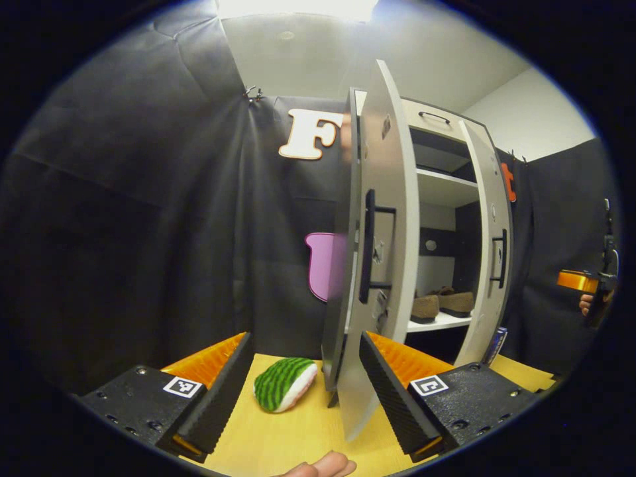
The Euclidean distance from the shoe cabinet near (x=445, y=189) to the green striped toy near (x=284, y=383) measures 32 inches.
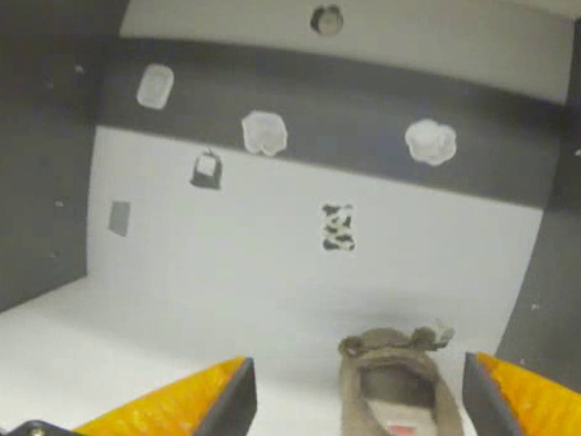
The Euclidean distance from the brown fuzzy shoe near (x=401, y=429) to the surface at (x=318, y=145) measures 11 inches.
